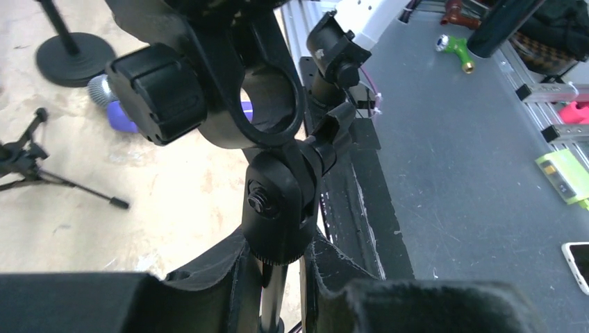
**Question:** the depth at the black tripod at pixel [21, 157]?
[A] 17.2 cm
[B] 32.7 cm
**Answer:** B

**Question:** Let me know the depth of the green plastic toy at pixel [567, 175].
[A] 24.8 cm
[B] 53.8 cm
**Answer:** B

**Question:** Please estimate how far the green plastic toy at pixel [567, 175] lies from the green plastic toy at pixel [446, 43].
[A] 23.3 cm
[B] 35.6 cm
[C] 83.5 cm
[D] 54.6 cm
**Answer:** B

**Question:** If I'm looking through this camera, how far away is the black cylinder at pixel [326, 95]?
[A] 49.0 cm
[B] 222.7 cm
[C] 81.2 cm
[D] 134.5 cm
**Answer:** A

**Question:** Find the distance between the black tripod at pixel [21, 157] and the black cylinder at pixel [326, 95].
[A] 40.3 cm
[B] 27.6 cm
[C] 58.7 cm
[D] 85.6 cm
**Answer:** A

